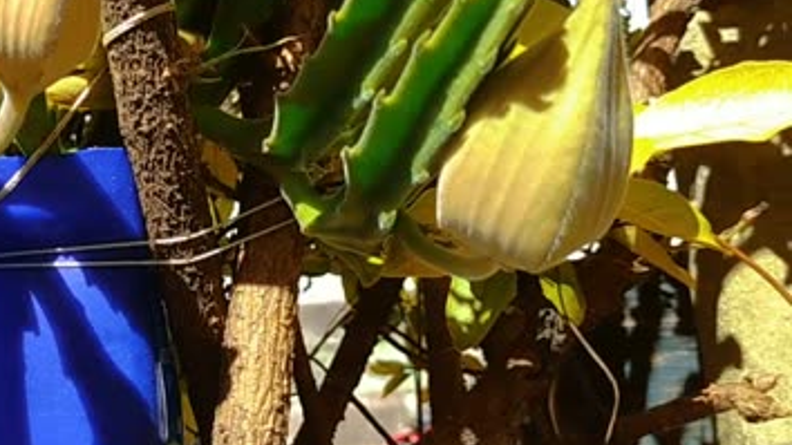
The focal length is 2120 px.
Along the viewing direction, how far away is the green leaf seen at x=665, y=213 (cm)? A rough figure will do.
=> ~85 cm
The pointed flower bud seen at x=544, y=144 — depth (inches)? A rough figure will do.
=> ~27 in
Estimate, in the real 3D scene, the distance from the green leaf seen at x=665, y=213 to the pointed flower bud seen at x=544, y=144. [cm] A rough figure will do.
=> ~19 cm
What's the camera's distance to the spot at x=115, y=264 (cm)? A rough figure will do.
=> ~82 cm
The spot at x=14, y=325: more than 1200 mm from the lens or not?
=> no
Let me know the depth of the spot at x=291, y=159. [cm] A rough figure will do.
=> ~79 cm
